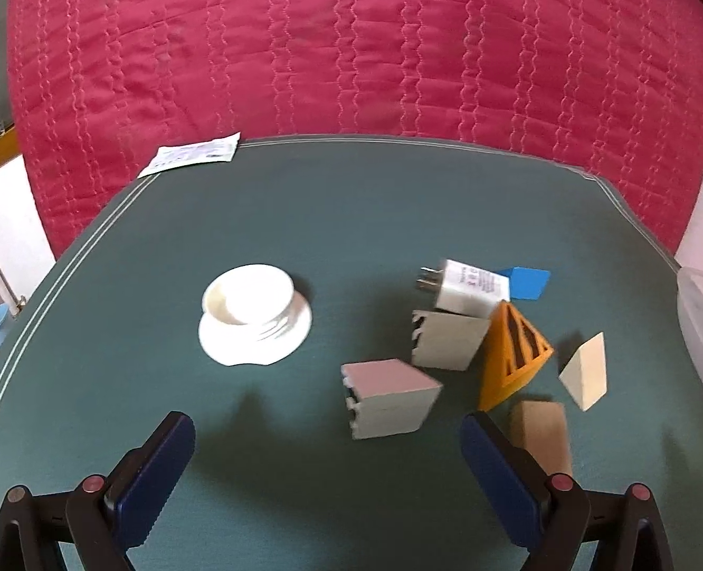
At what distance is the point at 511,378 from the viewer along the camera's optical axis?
4.94 inches

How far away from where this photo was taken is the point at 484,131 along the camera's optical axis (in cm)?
48.0

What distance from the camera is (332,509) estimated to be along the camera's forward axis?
0.11 metres

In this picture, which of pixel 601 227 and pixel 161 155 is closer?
pixel 601 227

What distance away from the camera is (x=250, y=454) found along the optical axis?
0.404ft

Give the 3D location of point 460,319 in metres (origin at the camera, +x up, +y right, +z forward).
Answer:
(-0.014, 0.048, 0.138)

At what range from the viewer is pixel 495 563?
8.6 centimetres

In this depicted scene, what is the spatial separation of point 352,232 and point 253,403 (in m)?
0.16

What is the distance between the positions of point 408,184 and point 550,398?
256 mm

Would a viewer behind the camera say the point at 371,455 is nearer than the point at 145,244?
Yes

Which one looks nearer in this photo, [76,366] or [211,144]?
[76,366]

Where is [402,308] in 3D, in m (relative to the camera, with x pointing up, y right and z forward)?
(-0.014, 0.031, 0.195)

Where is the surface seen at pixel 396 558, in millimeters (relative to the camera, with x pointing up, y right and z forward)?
(-104, 20, 92)

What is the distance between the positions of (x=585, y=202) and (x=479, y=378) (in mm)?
375

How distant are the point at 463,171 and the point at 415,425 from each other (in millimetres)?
342

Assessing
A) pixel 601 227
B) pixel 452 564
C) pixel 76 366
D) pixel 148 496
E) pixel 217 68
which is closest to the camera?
pixel 148 496

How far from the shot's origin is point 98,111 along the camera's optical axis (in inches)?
15.84

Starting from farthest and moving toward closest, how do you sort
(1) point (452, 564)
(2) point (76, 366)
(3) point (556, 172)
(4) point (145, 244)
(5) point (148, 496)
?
(3) point (556, 172)
(4) point (145, 244)
(2) point (76, 366)
(1) point (452, 564)
(5) point (148, 496)

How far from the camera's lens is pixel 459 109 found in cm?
46.2

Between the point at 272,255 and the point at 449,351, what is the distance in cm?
14.4

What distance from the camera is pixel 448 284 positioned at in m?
0.18

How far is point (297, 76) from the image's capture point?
0.43m

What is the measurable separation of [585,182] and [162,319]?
1.995ft
